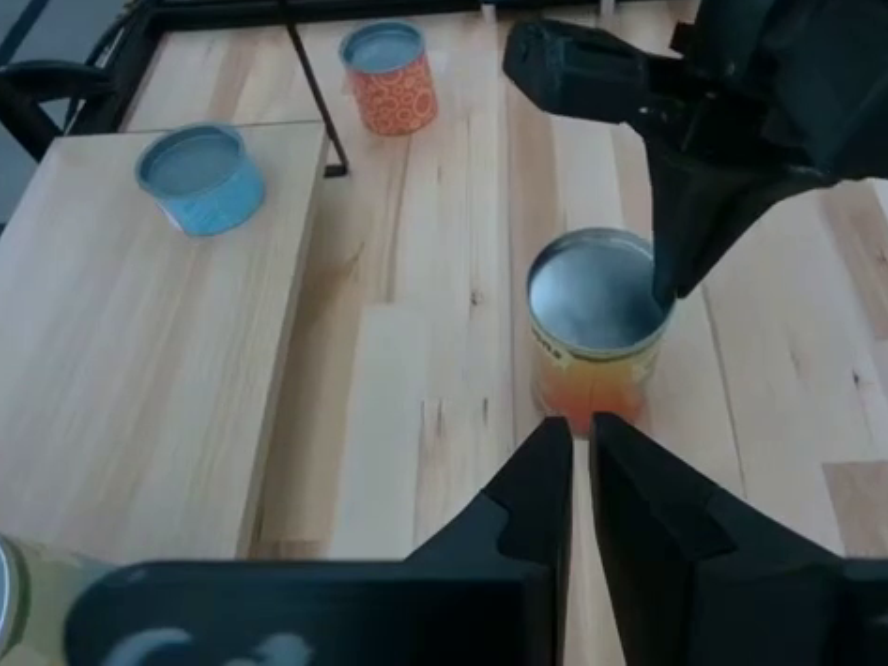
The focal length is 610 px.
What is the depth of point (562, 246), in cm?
30.0
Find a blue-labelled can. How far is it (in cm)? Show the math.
Position in the image: (196, 169)
Endpoints: (174, 130), (226, 228)
Span in pixels = √((226 - 174)² + (228 - 130)²) = 111 px
Actual span ≈ 7.1 cm
Depth = focal length × actual span / span in pixels = 610 × 7.1 / 111 = 39.0 cm
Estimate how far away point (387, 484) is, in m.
0.335
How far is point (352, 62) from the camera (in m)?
0.443
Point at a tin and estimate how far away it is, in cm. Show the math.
Position in the image: (599, 319)
Endpoints: (534, 334), (665, 327)
Span in pixels = √((665 - 534)² + (334 - 327)²) = 131 px
Actual span ≈ 6.1 cm
Depth = focal length × actual span / span in pixels = 610 × 6.1 / 131 = 28.4 cm
